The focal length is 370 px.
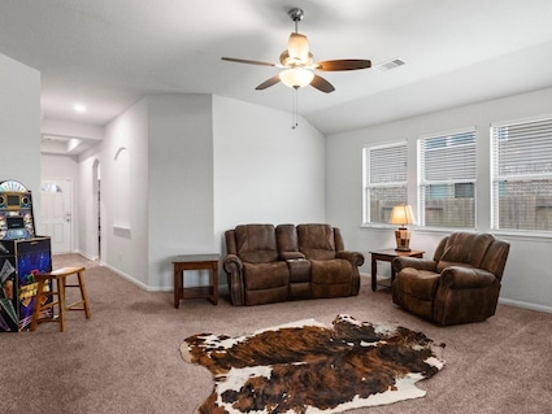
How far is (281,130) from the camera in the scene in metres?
6.20

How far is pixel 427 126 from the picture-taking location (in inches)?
203

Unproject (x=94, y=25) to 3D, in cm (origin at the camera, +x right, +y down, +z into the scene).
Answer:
(-157, -159, 339)

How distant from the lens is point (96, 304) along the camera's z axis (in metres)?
4.82

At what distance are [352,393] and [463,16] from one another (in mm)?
3033

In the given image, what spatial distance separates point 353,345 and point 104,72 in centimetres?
413

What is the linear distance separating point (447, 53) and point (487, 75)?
2.41 ft

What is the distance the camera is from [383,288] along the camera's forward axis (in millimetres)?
5191

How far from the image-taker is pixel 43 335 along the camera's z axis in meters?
3.75

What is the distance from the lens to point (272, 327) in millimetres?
3721

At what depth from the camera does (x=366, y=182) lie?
244 inches

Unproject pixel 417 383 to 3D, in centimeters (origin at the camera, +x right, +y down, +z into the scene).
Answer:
(99, 122, 246)

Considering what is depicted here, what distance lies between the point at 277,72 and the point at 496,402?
12.4 feet

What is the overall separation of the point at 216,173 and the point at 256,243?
1.18 meters

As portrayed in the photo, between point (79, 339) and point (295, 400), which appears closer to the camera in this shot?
point (295, 400)

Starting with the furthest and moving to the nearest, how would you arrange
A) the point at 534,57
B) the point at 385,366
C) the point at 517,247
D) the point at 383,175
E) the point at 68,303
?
the point at 383,175 → the point at 68,303 → the point at 517,247 → the point at 534,57 → the point at 385,366

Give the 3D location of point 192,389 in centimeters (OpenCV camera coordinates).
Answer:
(-54, 123, 254)

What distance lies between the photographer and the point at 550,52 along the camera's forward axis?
11.1 ft

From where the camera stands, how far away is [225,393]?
8.05ft

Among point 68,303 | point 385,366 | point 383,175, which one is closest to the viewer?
point 385,366

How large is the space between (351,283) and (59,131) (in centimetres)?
586

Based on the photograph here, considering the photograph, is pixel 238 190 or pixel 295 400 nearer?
pixel 295 400

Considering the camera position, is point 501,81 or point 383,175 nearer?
point 501,81
